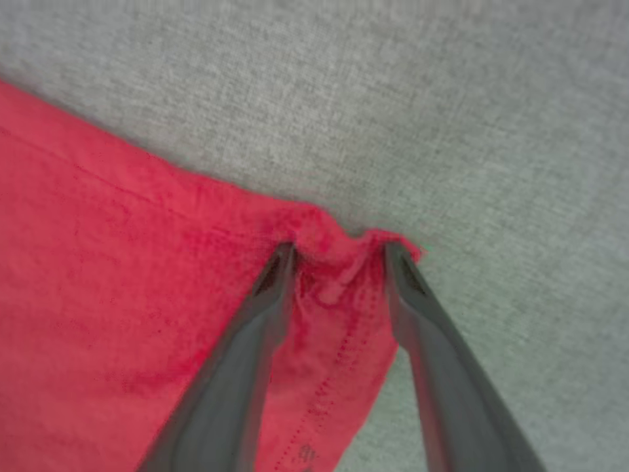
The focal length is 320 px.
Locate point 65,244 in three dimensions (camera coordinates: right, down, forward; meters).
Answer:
(-0.079, 0.003, 0.104)

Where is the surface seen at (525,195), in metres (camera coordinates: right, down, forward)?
(0.058, -0.011, 0.084)

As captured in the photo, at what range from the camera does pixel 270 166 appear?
0.09 metres

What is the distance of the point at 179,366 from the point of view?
0.11 m

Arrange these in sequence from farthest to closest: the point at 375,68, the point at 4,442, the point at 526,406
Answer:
1. the point at 4,442
2. the point at 526,406
3. the point at 375,68

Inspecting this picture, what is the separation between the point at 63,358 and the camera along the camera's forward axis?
0.12 meters

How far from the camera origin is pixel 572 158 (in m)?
0.08

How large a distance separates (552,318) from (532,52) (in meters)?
0.08

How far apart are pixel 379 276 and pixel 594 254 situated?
0.06 metres

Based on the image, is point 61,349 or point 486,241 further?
point 61,349

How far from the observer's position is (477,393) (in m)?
0.06

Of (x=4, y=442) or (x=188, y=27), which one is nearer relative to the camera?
(x=188, y=27)

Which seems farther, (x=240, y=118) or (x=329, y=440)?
(x=329, y=440)

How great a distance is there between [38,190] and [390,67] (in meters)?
0.11

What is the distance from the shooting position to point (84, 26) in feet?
0.28

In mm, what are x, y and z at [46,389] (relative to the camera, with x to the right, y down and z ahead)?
(-102, 58, 123)

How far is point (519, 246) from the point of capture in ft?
0.29

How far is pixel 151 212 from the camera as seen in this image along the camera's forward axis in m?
0.10

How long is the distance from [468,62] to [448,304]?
6.7 cm

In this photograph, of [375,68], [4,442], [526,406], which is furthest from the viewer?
[4,442]

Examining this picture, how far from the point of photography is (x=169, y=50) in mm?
84

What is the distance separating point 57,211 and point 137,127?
0.04 metres

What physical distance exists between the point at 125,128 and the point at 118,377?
0.09 meters
